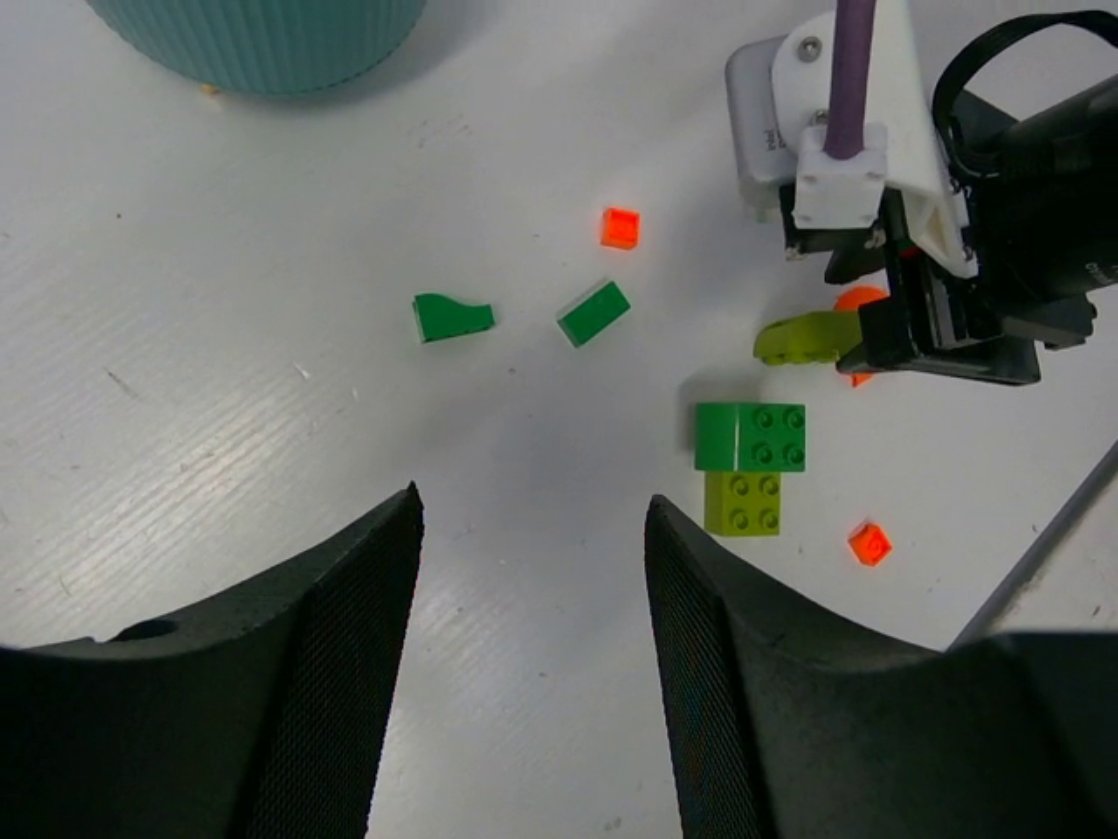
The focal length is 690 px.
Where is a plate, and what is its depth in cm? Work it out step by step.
Location: (594, 313)
Edges: (565, 333), (621, 291)
Size in pixels = √((621 − 565)² + (333 − 291)²) = 70 px
True size ≈ 3.4 cm
Distance = focal length × true size ÷ size in pixels = 690 × 3.4 ÷ 70 = 33.5 cm
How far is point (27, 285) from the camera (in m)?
0.26
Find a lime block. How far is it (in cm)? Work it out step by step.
Location: (743, 500)
Edges: (704, 505), (779, 505)
Size in pixels = 779 − 704 = 75 px
True size ≈ 3.6 cm
Distance = focal length × true size ÷ size in pixels = 690 × 3.6 ÷ 75 = 33.1 cm
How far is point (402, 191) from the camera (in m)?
0.30
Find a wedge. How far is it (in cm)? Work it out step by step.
Location: (453, 318)
Edges: (415, 320), (489, 305)
Size in pixels = √((489 − 415)² + (320 − 305)²) = 76 px
True size ≈ 3.3 cm
Distance = focal length × true size ÷ size in pixels = 690 × 3.3 ÷ 76 = 30.0 cm
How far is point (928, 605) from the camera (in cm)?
38.0
